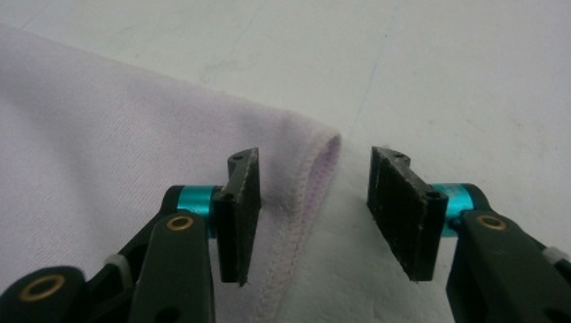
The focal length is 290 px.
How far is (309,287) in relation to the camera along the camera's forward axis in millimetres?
96

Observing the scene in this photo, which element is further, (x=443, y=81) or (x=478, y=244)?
(x=443, y=81)

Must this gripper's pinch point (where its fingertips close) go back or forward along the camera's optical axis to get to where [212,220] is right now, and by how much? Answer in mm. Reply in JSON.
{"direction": "back", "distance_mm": 37}

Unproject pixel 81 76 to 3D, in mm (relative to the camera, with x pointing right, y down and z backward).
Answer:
(-102, -43, -145)

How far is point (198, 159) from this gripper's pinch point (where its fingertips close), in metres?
0.043

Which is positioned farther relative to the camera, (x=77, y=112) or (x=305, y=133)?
(x=77, y=112)

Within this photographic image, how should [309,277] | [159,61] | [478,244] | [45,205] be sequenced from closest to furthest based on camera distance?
1. [478,244]
2. [309,277]
3. [45,205]
4. [159,61]

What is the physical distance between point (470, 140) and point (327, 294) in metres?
0.082

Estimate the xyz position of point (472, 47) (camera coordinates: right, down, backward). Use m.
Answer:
(0.090, -0.055, -0.139)

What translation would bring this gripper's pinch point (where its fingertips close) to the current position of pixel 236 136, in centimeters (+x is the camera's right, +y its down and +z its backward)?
(-2.8, -1.8, -0.3)

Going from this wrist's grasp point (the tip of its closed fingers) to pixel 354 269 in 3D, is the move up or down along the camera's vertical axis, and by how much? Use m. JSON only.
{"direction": "down", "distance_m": 0.028}

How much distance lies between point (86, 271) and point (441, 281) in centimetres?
11.3

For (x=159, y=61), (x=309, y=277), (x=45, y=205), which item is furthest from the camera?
(x=159, y=61)

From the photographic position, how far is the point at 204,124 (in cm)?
12.0

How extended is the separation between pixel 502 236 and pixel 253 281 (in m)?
0.071

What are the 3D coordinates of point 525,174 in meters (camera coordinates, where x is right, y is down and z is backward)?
(0.090, 0.005, -0.109)

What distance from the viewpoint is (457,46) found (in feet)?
0.458

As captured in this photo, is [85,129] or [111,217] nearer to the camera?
[111,217]

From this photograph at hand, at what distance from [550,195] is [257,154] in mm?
106

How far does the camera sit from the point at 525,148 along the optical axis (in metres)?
0.113

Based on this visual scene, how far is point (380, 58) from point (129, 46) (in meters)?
0.132

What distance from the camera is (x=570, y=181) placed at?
106 millimetres

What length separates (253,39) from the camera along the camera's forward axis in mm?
152

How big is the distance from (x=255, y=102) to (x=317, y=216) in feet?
0.183

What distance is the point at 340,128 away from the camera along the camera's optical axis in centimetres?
12.3

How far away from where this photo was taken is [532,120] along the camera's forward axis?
0.389 ft

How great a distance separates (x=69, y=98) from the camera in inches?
5.24
